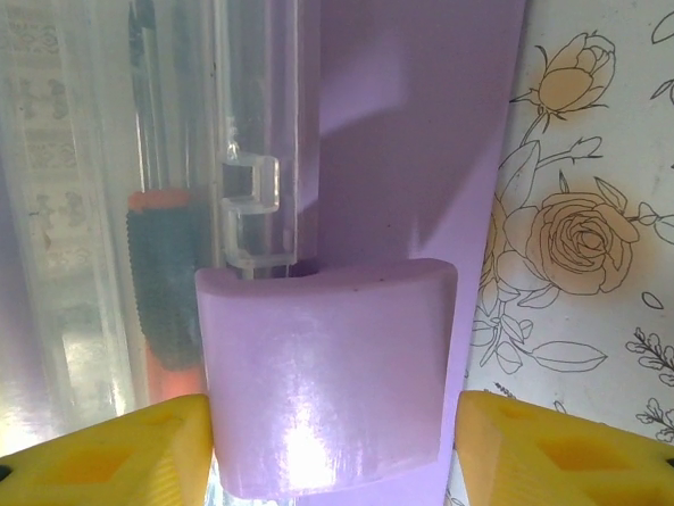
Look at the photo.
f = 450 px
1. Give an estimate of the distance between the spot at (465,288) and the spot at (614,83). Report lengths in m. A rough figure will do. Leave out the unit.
0.07
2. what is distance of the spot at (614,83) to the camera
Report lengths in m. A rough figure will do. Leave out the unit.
0.10
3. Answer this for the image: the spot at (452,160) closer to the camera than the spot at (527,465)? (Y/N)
N
